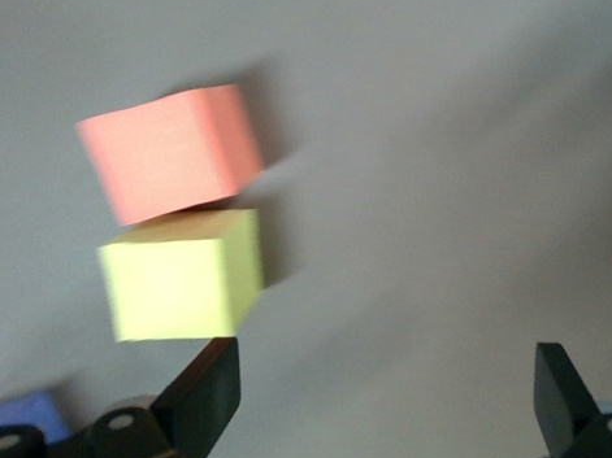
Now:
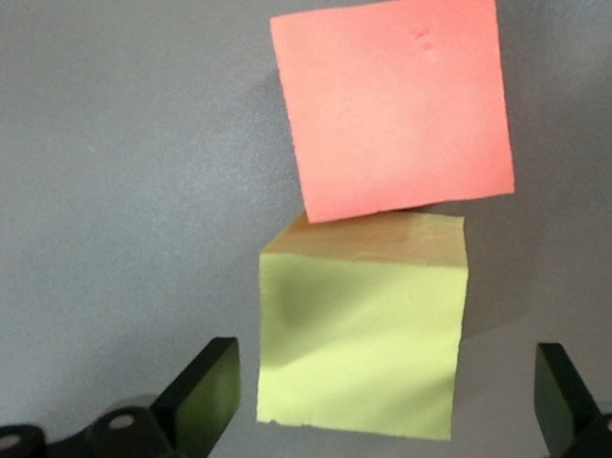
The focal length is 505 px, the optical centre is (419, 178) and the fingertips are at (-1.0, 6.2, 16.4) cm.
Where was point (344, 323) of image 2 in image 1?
[162, 277]
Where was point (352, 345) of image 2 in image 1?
[169, 289]
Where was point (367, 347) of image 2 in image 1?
[176, 289]
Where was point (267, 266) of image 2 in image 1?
[107, 252]
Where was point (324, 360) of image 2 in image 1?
[154, 299]
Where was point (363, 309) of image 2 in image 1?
[168, 268]
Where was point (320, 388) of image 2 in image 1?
[155, 316]
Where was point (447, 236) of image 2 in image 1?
[227, 222]
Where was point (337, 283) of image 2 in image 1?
[150, 256]
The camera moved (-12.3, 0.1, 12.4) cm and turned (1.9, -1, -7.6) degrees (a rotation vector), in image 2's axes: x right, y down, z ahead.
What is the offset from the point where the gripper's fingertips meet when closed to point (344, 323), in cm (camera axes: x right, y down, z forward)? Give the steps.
In image 1: (162, 277)
Lens distortion: small
With the camera's turn undone = (162, 277) rotated by (-1.9, 1, 7.6) degrees = (160, 259)
Parallax in x = 160 - 344 = -184 px
Pixels from centre = 160 - 419 = -259 px
Depth = (focal length * move right - pixels from centre * move ahead) / parallax = (505 * (-12.3) - (-259) * 12.4) / (-184) = (-6211.5 - (-3211.6)) / (-184) = -2999.9 / (-184) = 16.3 cm
Right of the camera = (x - centre x) * depth / focal length = (344 - 419) * 16.3 / 505 = -2.4 cm
Down from the camera = (y - centre y) * depth / focal length = (323 - 178) * 16.3 / 505 = 4.7 cm
From the fingertips = (right, down, depth) - fingertips = (-2.4, 4.7, 16.3) - (-1.0, 6.2, 16.4) = (-1.4, -1.5, -0.1) cm
Between the fingers? maybe
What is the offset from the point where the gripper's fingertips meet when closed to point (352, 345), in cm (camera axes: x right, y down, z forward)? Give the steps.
In image 1: (169, 289)
Lens distortion: small
With the camera's turn undone = (169, 289) rotated by (-1.9, 1, 7.6) degrees = (165, 272)
Parallax in x = 165 - 352 = -187 px
Pixels from centre = 165 - 419 = -254 px
Depth = (focal length * move right - pixels from centre * move ahead) / parallax = (505 * (-12.3) - (-254) * 12.4) / (-187) = (-6211.5 - (-3149.6)) / (-187) = -3061.9 / (-187) = 16.4 cm
Right of the camera = (x - centre x) * depth / focal length = (352 - 419) * 16.4 / 505 = -2.2 cm
Down from the camera = (y - centre y) * depth / focal length = (345 - 178) * 16.4 / 505 = 5.4 cm
From the fingertips = (right, down, depth) - fingertips = (-2.2, 5.4, 16.4) - (-1.0, 6.2, 16.4) = (-1.2, -0.8, 0.0) cm
Between the fingers? yes
